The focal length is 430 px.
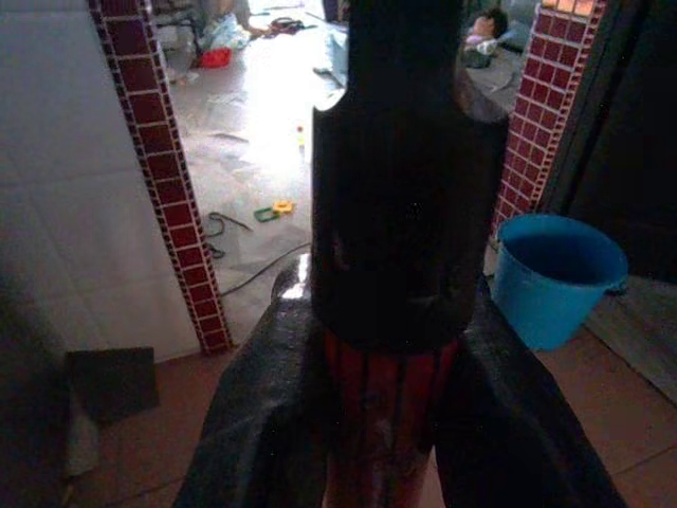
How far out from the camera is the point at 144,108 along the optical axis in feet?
2.22

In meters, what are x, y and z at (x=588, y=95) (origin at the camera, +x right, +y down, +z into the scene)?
(0.575, -0.371, 1.000)

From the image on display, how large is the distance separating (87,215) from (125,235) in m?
0.07

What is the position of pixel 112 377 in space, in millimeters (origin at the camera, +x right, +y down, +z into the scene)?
(-508, 271, 949)

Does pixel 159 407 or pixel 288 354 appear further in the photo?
pixel 159 407

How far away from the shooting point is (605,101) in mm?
1012

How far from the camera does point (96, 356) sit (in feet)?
3.13

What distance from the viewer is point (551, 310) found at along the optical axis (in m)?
0.92

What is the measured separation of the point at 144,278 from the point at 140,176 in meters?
0.23

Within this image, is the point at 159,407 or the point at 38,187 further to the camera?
the point at 159,407

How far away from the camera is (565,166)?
3.669 feet

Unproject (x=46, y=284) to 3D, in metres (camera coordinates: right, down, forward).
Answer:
(-0.571, 0.057, 0.826)

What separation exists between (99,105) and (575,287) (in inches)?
35.84

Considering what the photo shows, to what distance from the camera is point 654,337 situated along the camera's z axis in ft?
3.52

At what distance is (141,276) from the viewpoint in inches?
34.51

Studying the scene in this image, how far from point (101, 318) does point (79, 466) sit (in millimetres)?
289

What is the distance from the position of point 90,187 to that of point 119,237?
0.11 metres

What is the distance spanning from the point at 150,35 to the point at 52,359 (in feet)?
2.17

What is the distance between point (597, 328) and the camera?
1093 mm

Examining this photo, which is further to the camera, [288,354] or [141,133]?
[141,133]

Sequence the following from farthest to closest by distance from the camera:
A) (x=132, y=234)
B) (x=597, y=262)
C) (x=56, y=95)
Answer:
(x=597, y=262) → (x=132, y=234) → (x=56, y=95)

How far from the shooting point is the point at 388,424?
0.221 ft

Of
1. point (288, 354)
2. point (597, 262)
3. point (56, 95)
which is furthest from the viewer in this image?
point (597, 262)
